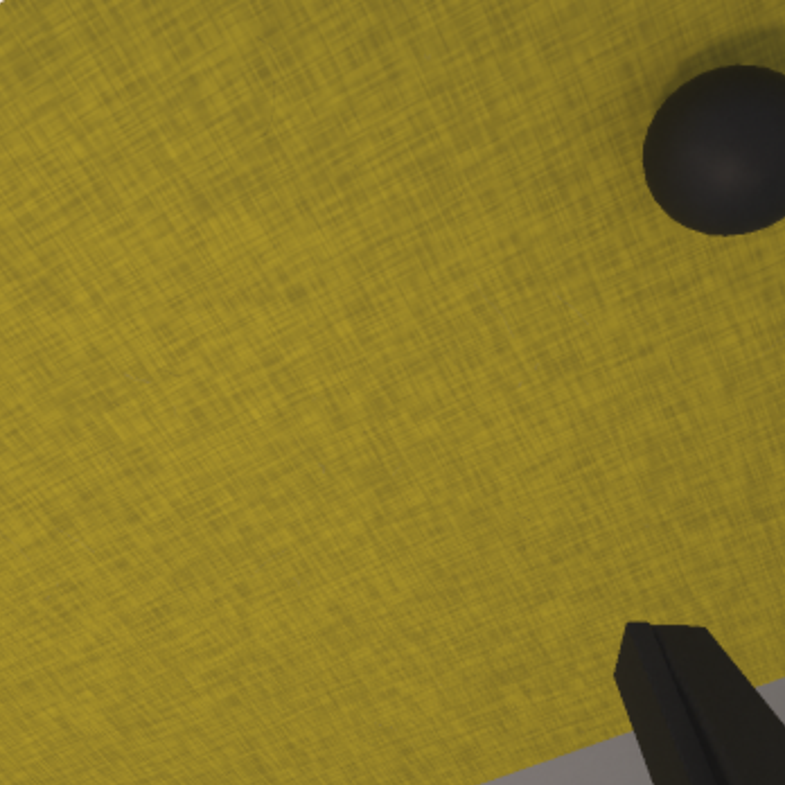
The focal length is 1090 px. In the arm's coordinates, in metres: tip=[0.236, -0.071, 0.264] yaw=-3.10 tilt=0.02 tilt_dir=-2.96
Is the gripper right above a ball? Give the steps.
Ball: pixel (734, 150)
Where the gripper would land: (248, 68)
Gap right in the picture ~ 0.113 m
Gap up in the picture ~ -0.011 m
Picture right, in the arm's axes = (cos(yaw), sin(yaw)) = (cos(-3.10), sin(-3.10)) = (-0.999, -0.042)
Picture up, in the arm's axes = (-sin(yaw), cos(yaw)) = (0.042, -0.999)
Move = gap right * picture right + gap up * picture up = 0.113 * (-0.999, -0.042) + (-0.011) * (0.042, -0.999) = (-0.113, 0.006) m
Goal = tip + move = (0.236, -0.071) + (-0.113, 0.006) = (0.123, -0.065) m
Distance to move = sqrt((-0.113)**2 + 0.006**2) = 0.113 m
Lined up (within 0.02 m)? 0.113 >= 0.02, so no
